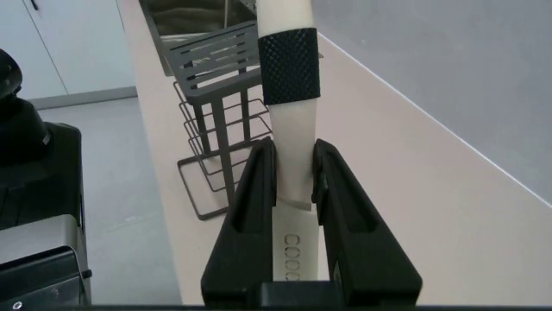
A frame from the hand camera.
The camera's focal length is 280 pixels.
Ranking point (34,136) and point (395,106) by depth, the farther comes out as point (395,106).
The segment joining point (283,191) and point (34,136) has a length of 45.8 centimetres.
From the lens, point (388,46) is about 67.1 centimetres away.
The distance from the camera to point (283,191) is 11.9 centimetres.
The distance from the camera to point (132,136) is 148.7 centimetres.
